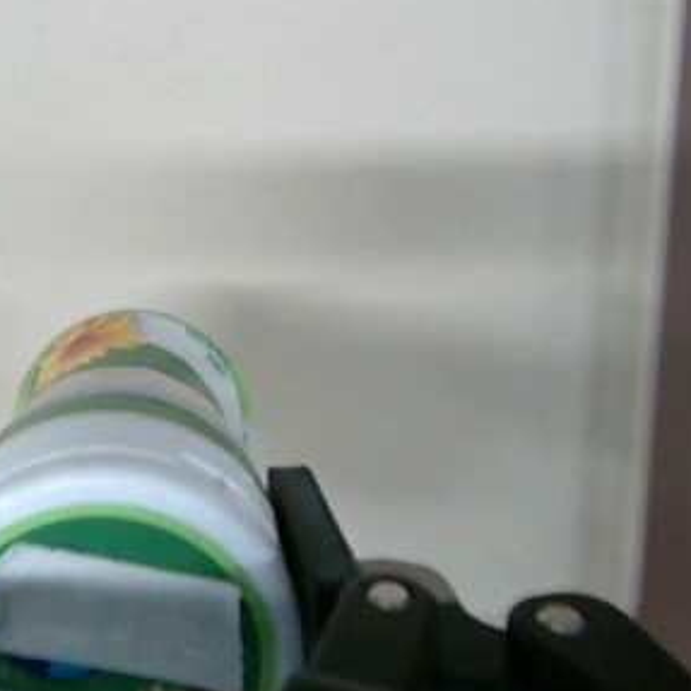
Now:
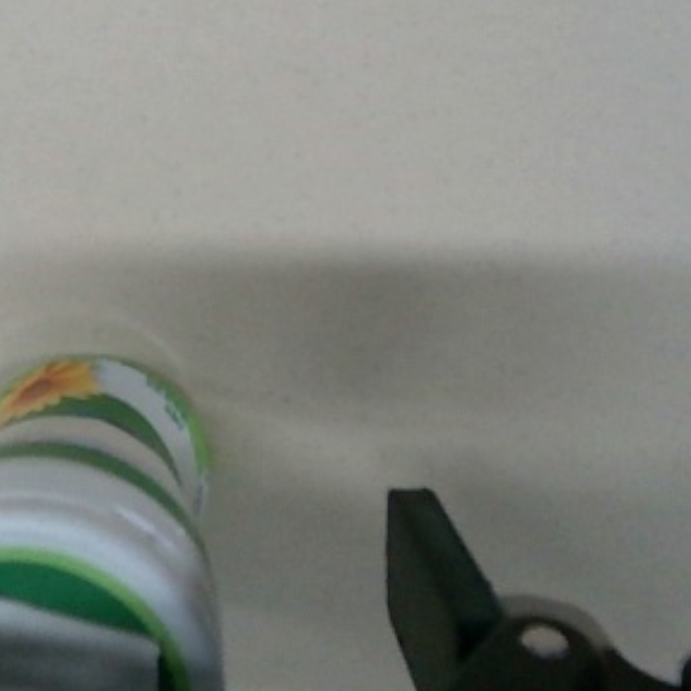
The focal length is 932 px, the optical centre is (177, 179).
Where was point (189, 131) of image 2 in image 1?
[50, 105]
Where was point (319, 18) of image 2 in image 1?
[134, 18]
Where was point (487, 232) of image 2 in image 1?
[268, 162]
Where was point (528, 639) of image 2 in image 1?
on the gripper
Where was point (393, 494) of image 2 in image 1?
on the gripper
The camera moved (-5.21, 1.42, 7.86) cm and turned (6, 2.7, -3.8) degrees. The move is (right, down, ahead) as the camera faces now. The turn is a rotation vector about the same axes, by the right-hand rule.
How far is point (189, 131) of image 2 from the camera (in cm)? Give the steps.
Match in image 1: (50, 105)
Lens distortion: small
Without the rotation = (50, 105) rotated by (-6, -2.7, 3.8) degrees = (7, 193)
Shift in x = 7 − 189 = -182 px
Pixels from centre = 7 − 177 = -170 px
Depth = (focal length × move right − pixels from centre × move ahead) ÷ shift = (932 × (-5.21) − (-170) × 7.86) ÷ (-182) = (-4855.72 − (-1336.2)) ÷ (-182) = -3519.52 ÷ (-182) = 19.3 cm
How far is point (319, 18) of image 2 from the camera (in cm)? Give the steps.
Match in image 1: (134, 18)
Lens distortion: small
Without the rotation = (134, 18) rotated by (-6, -2.7, 3.8) degrees = (98, 113)
Shift in x = 98 − 319 = -221 px
Pixels from centre = 98 − 177 = -79 px
Depth = (focal length × move right − pixels from centre × move ahead) ÷ shift = (932 × (-5.21) − (-79) × 7.86) ÷ (-221) = (-4855.72 − (-620.94)) ÷ (-221) = -4234.78 ÷ (-221) = 19.2 cm
